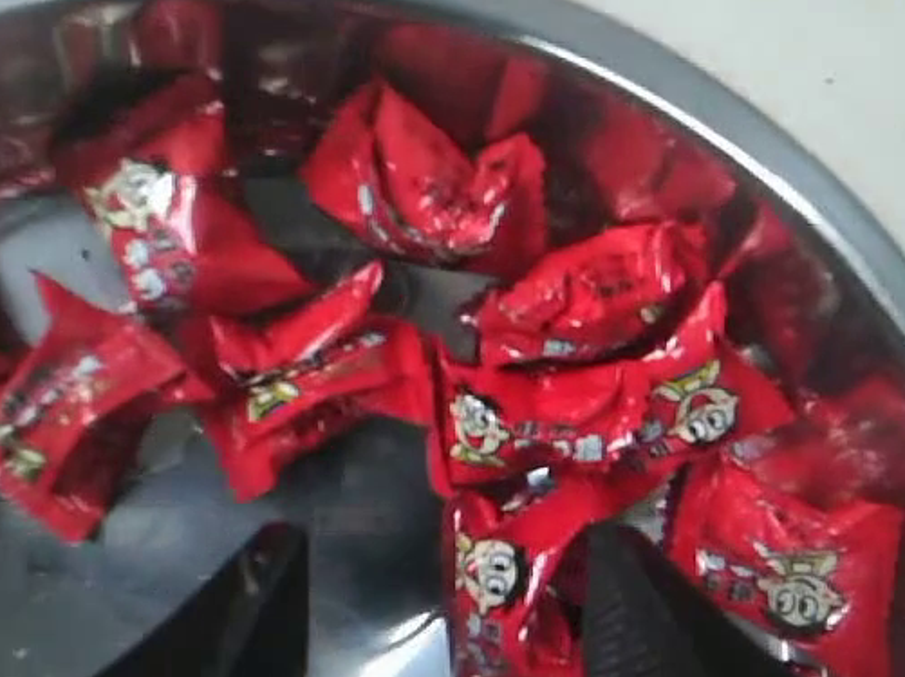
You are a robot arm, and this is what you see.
How far ahead of the fingertips is the red candy at (385,172), measured along the gripper's pointing direction, in inches? Digits only.
=> 1.2
The gripper should point straight at the red candy at (385,172). How far must it move in each in-plane direction, in inches? Digits only. Use signs: + is right and down.
=> [-0.4, -2.0]
